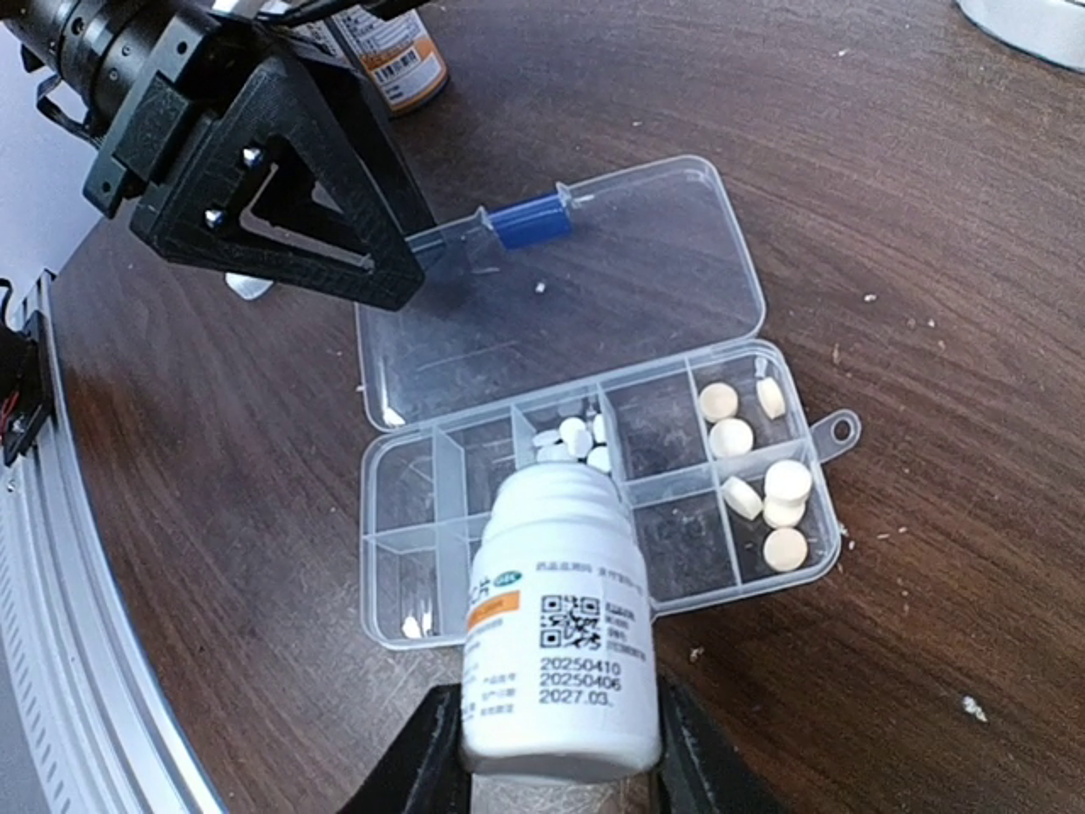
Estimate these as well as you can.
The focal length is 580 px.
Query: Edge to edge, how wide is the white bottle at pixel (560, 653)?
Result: Best guess: 3 cm.
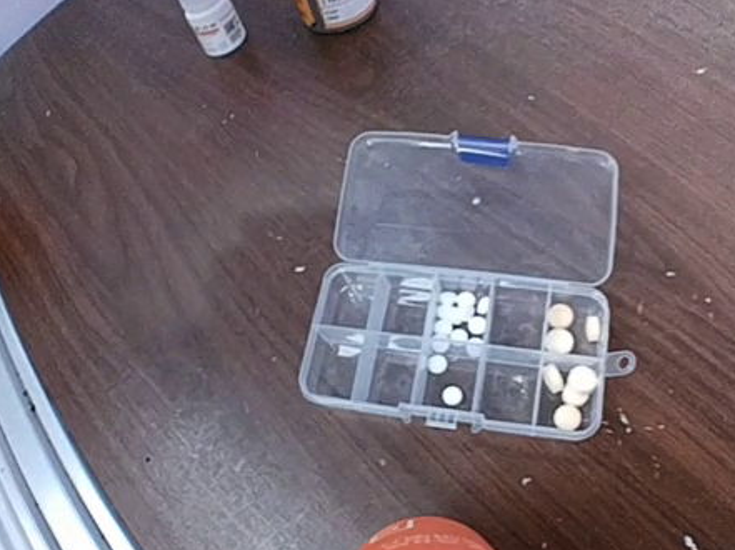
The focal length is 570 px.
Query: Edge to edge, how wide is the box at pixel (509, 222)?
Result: Best guess: 12 cm.
